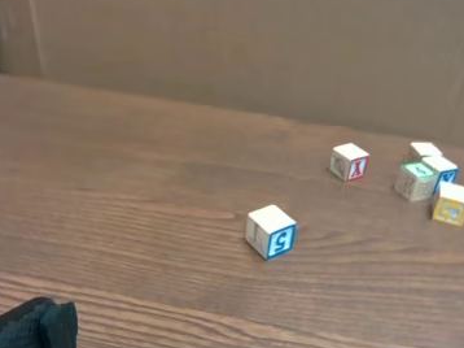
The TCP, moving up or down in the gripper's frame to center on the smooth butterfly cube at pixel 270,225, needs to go 11.9 centimetres down.
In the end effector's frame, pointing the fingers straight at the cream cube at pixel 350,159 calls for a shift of 8.9 centimetres right and 11.9 centimetres down.
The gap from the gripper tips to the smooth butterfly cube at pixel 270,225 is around 25.4 centimetres.
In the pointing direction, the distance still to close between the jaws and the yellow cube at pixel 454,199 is 29.5 centimetres.
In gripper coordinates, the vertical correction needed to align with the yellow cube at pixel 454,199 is 13.5 centimetres down.
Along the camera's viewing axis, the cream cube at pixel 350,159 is 46.8 centimetres out.
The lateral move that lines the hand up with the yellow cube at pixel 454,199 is 18.3 centimetres right.
